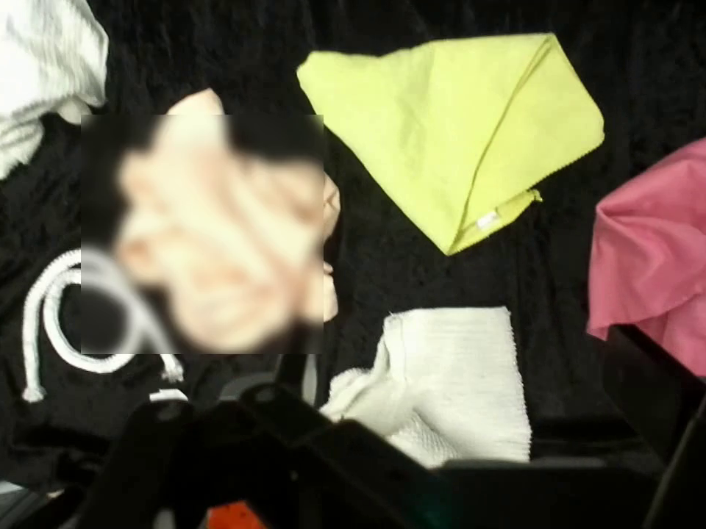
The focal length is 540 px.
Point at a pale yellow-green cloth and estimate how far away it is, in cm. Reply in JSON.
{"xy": [463, 114], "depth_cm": 40.7}
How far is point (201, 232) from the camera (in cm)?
43.6
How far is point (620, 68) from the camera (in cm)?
40.0
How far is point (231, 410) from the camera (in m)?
0.114
